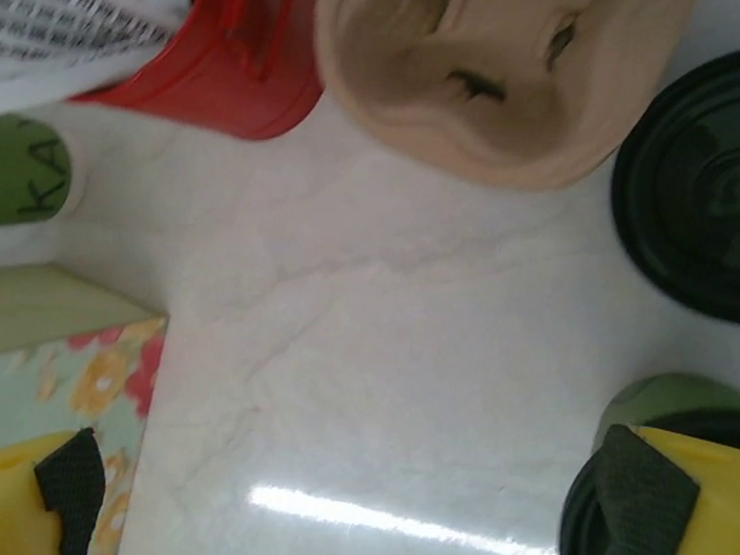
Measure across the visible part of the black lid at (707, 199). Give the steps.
Actual size: about 8.2 cm
Opposite edges: (707, 64), (707, 313)
Apparent size = 313 - 64 = 249 px
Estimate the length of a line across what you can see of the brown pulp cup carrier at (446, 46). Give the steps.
Actual size: about 10.7 cm
Opposite edges: (318, 46), (675, 46)
Apparent size = 675 - 318 = 357 px
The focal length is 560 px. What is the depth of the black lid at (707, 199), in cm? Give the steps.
Depth = focal length * actual size / apparent size = 560 * 8.2 / 249 = 18.4 cm
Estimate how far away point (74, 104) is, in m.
0.371
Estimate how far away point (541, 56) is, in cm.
20.4
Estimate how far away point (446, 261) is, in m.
0.276
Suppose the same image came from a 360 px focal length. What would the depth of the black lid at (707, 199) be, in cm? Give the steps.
Depth = focal length * actual size / apparent size = 360 * 8.2 / 249 = 11.9 cm
